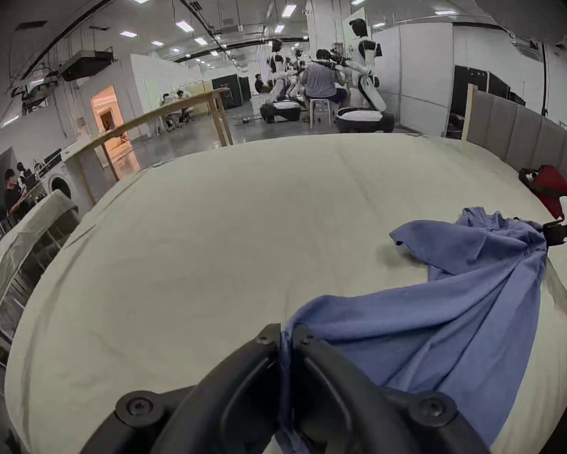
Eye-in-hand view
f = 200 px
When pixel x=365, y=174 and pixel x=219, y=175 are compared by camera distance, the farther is pixel x=219, y=175.
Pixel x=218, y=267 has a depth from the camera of 29.8 centimetres.
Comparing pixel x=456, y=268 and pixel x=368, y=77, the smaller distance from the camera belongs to pixel x=456, y=268.
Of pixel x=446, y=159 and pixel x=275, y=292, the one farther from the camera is pixel x=446, y=159.
